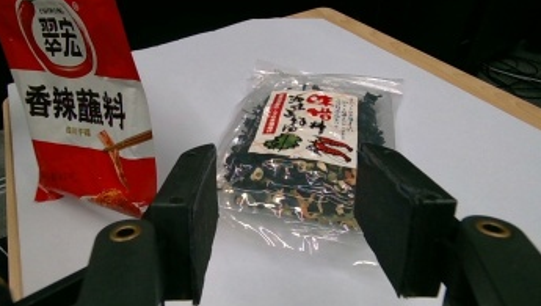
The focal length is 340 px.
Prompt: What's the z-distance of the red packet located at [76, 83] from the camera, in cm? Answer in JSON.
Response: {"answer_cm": 25.4}

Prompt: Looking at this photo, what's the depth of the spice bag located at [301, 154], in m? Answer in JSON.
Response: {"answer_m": 0.313}

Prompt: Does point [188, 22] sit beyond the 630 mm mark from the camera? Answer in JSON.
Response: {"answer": true}

